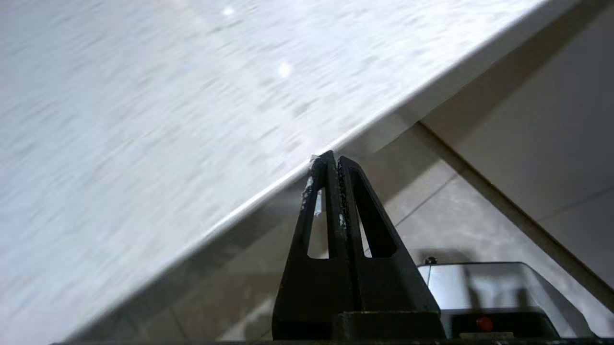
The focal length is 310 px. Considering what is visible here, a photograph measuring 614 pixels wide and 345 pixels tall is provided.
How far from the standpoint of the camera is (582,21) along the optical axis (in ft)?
1.292

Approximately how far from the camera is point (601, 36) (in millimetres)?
394
